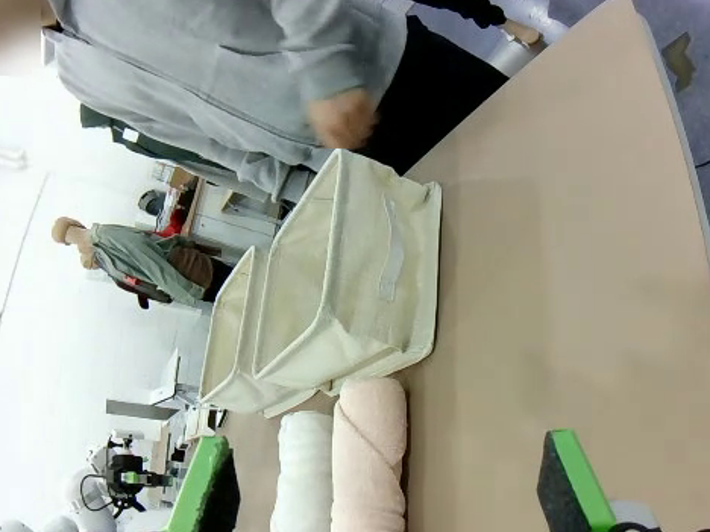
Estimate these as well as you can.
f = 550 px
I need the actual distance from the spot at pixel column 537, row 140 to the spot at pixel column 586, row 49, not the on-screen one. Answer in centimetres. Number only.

10.3

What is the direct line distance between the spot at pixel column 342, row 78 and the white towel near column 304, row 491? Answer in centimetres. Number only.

49.8

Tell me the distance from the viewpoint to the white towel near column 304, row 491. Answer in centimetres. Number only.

63.4

